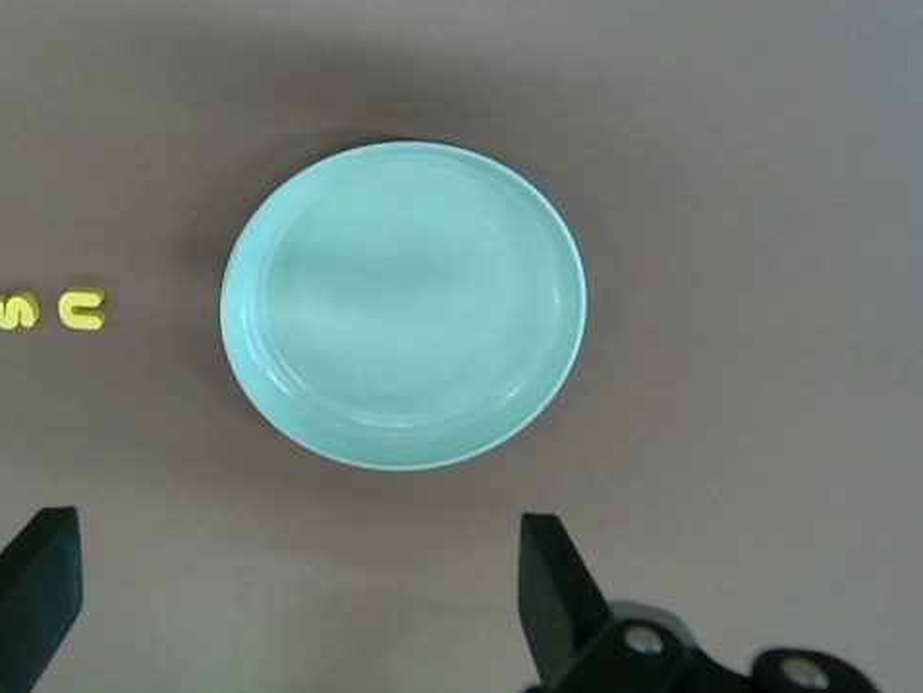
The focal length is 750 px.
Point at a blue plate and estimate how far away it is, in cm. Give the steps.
Location: (404, 290)
Edges: (221, 306), (584, 306)
Span in pixels = 584 - 221 = 363 px
Physical span ~ 19.6 cm
Depth = focal length * physical span / span in pixels = 750 * 19.6 / 363 = 40.5 cm
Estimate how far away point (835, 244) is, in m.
0.42
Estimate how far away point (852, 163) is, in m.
0.40
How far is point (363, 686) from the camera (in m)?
0.55
